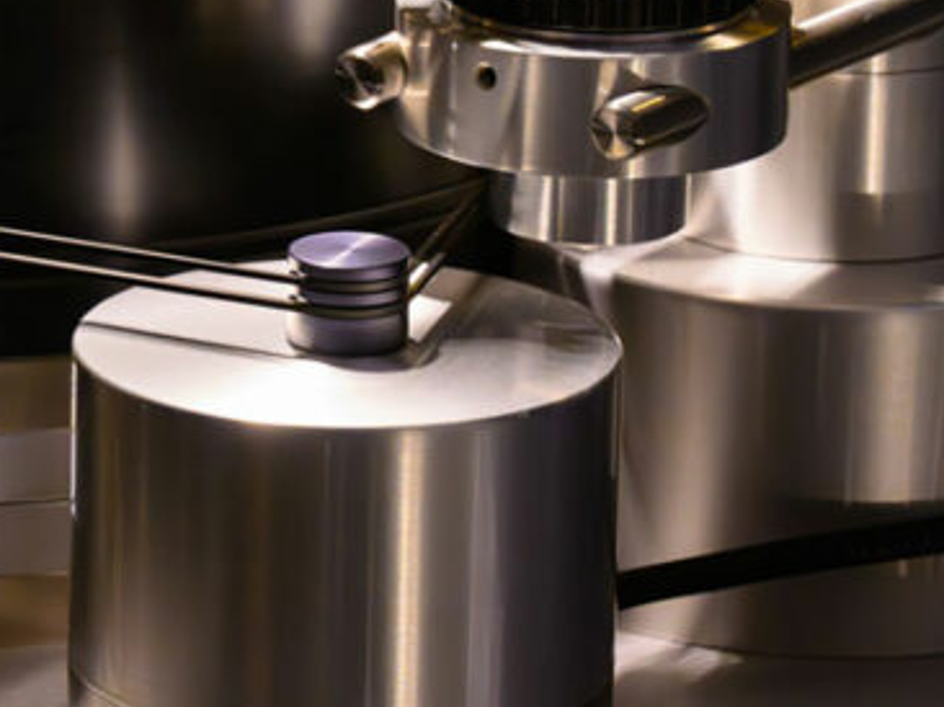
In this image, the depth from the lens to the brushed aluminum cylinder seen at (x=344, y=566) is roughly 109 cm.
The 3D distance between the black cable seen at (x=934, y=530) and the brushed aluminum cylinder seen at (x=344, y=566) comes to 16 cm.
